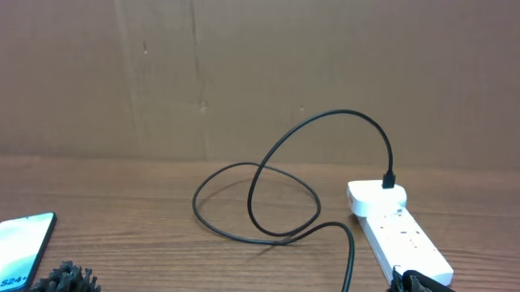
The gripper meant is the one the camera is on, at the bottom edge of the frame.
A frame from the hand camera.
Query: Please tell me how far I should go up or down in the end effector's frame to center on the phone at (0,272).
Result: It's 18.3 cm down.
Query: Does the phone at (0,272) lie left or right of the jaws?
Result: Confirmed: left.
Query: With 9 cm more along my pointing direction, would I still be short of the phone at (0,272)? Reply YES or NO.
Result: YES
